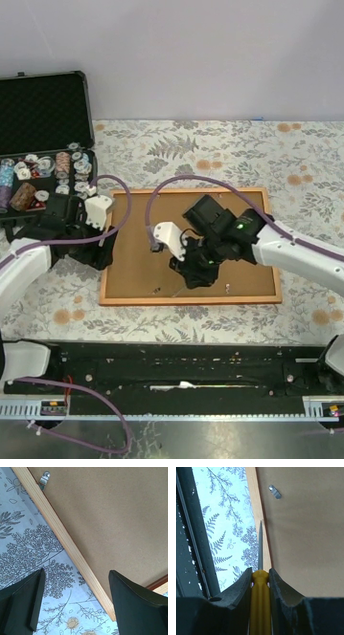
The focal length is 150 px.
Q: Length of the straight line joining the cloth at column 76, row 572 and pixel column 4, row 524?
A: 11.1 cm.
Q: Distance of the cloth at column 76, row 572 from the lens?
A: 21.0 cm.
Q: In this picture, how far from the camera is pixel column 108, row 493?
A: 18.2 cm.
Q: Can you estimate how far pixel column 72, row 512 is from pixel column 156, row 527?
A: 11.0 cm.
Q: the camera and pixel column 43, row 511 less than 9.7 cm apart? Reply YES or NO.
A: NO.
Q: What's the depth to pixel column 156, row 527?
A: 19.9 cm.
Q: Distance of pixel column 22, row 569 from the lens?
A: 20.0 cm.
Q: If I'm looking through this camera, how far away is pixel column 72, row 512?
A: 18.3 cm.
